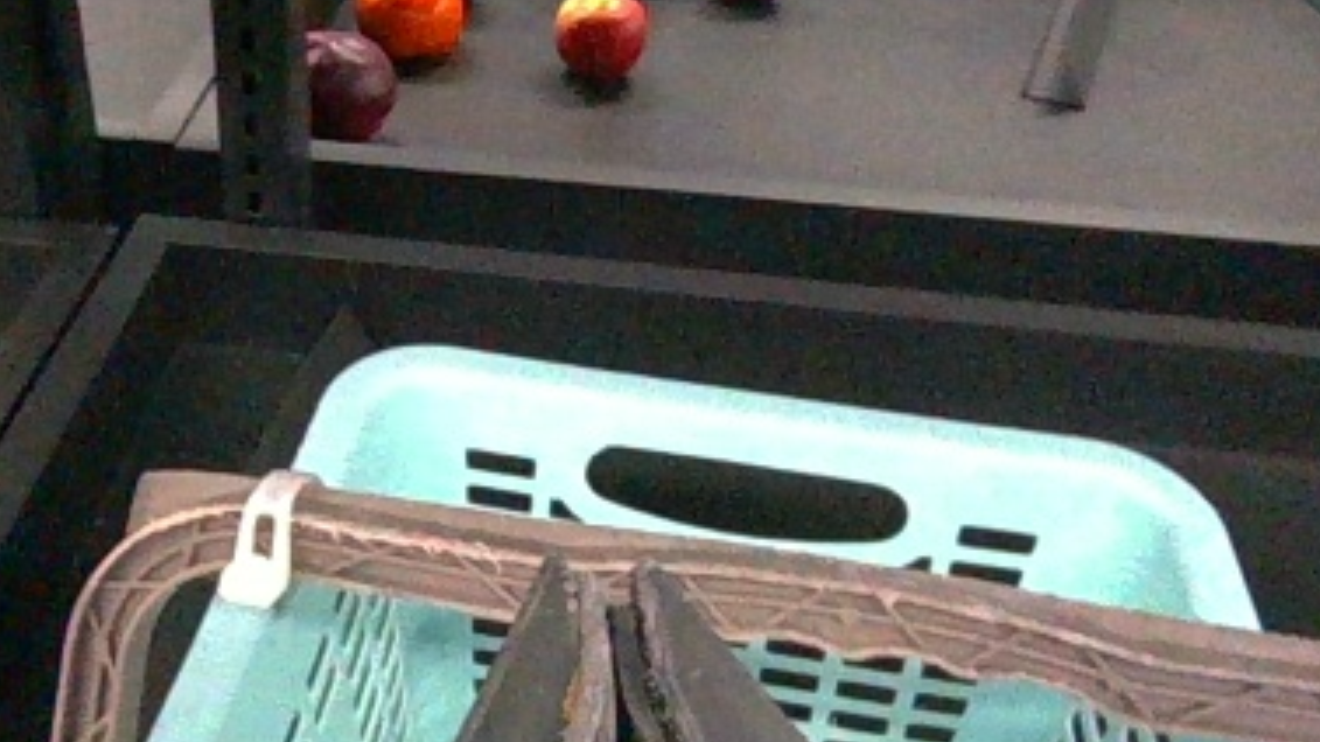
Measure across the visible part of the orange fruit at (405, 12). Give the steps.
True size ≈ 8.5 cm
Endpoints: (358, 12), (463, 12)
Apparent size = 463 - 358 = 105 px
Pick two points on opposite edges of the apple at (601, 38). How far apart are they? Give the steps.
True size ≈ 7.0 cm
Endpoints: (558, 38), (645, 38)
Apparent size = 645 - 558 = 87 px
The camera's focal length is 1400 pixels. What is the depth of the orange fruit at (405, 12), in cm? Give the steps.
Distance = focal length × true size / apparent size = 1400 × 8.5 / 105 = 113.3 cm
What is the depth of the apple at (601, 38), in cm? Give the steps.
Distance = focal length × true size / apparent size = 1400 × 7.0 / 87 = 112.6 cm
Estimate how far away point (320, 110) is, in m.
0.981
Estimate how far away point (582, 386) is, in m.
0.471
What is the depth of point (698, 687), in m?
0.082
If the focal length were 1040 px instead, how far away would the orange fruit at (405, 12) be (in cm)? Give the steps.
Distance = focal length × true size / apparent size = 1040 × 8.5 / 105 = 84.2 cm
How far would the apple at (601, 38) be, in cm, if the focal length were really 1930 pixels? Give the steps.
Distance = focal length × true size / apparent size = 1930 × 7.0 / 87 = 155.3 cm
